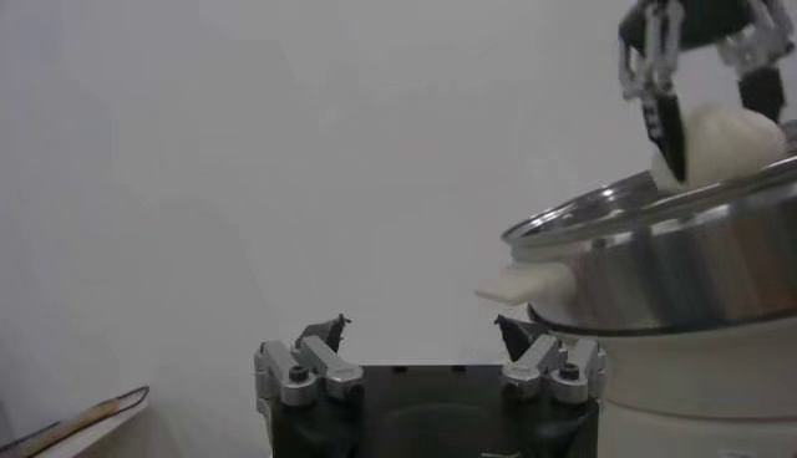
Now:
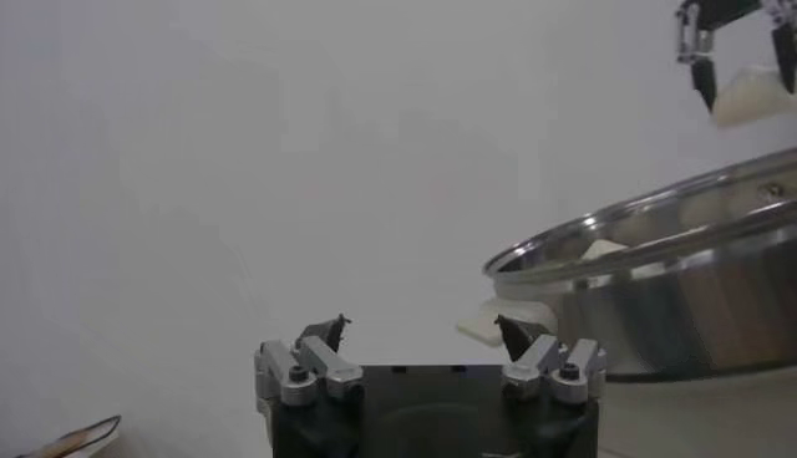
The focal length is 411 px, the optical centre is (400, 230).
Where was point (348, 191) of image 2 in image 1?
[363, 169]
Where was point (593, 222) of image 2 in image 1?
[611, 193]
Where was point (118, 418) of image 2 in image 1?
[147, 389]
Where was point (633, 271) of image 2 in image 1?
[651, 228]
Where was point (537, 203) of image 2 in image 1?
[551, 180]
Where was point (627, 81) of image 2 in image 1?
hidden
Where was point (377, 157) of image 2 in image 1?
[393, 135]
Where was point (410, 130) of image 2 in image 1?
[425, 108]
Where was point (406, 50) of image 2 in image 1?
[420, 28]
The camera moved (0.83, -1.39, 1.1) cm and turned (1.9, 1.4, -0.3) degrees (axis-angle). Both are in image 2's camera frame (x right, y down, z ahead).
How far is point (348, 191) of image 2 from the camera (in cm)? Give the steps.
Same point in image 1: (363, 169)
Lens distortion: small
With the camera's turn undone = (363, 169) rotated by (-1.9, -1.4, 0.3) degrees = (353, 183)
Shift in y = 183 - 191 = -8 px, too small to triangulate
Depth ~ 66.2 cm
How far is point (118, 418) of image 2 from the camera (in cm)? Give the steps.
Same point in image 1: (147, 389)
Lens distortion: small
With the camera's turn undone = (147, 389) rotated by (-1.9, -1.4, 0.3) degrees = (128, 406)
Shift in y = 406 - 418 = -12 px
Pixels from centre = 406 - 230 = 176 px
Depth = (focal length * move down - pixels from centre * move ahead) / shift = (411 * (-1.39) - 176 * 1.1) / (-12) = (-571.29 - 193.6) / (-12) = -764.89 / (-12) = 63.7 cm
